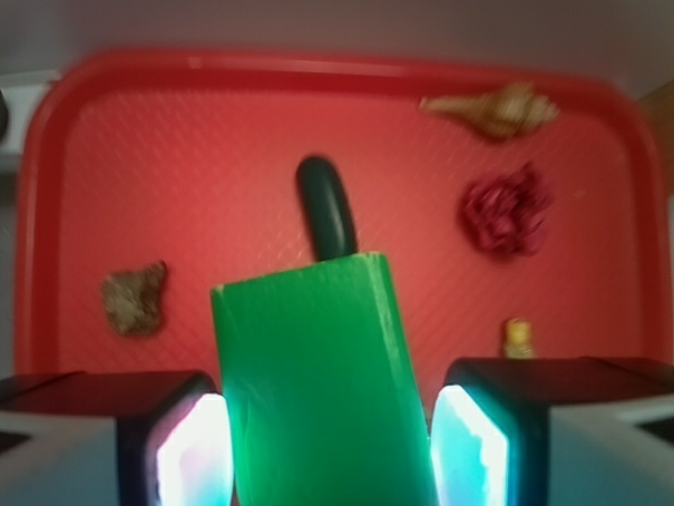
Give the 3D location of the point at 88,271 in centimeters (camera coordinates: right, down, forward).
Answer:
(-14.5, 1.0, 20.1)

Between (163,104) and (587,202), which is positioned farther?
(587,202)

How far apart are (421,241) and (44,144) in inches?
9.16

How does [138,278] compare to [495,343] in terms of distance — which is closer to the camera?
[138,278]

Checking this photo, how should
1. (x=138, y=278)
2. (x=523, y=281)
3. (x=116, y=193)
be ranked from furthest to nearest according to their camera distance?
(x=523, y=281), (x=116, y=193), (x=138, y=278)

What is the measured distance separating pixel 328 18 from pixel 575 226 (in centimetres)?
20.9

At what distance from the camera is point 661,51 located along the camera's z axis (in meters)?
0.218

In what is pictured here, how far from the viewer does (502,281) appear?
0.239m

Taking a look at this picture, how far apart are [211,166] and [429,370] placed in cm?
18.2

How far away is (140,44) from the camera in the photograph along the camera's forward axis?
209 millimetres

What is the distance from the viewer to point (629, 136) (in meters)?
0.260

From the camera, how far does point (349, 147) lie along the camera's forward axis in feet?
0.766

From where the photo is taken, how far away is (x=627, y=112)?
0.835 feet

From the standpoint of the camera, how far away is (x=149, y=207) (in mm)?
211

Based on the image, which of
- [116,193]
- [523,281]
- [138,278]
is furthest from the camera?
[523,281]

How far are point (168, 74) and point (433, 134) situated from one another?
0.559 ft

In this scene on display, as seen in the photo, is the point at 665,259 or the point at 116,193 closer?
the point at 116,193

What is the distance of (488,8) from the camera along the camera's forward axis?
0.199 m

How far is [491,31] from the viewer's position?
0.708 ft

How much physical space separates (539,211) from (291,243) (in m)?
0.142

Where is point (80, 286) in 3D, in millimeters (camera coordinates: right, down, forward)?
(-149, 19, 200)

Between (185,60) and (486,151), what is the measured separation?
0.652 feet

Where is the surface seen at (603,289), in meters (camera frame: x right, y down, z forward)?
(0.184, 0.025, 0.250)
